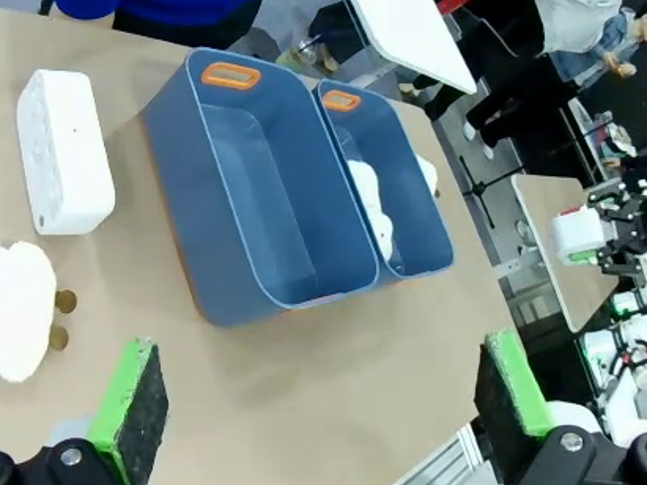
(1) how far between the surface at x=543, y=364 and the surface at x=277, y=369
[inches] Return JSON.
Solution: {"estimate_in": 66}
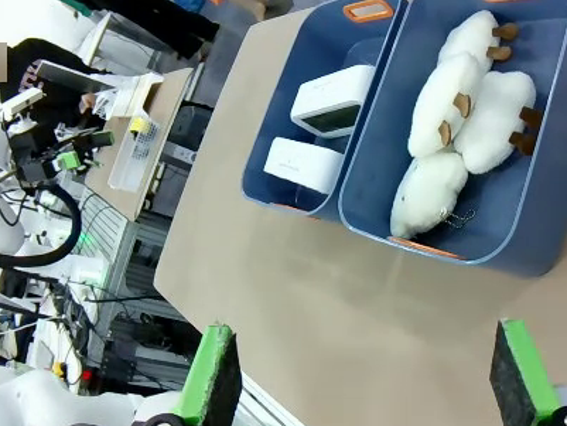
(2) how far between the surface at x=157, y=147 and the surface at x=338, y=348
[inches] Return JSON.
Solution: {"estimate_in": 57}
